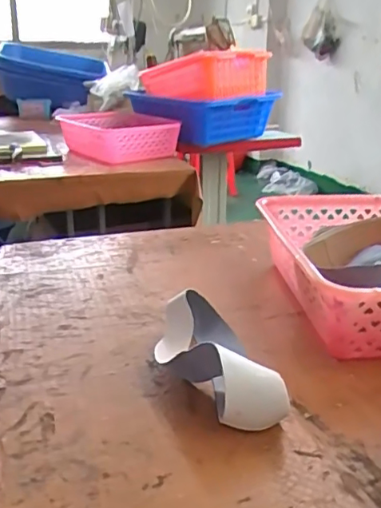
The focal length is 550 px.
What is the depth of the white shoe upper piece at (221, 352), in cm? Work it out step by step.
Edges: (166, 305), (280, 421)
Physical span ≈ 19.8 cm
Span in pixels = √((280 - 166)² + (421 - 305)²) = 163 px
Depth = focal length × physical span / span in pixels = 550 × 19.8 / 163 = 66.8 cm
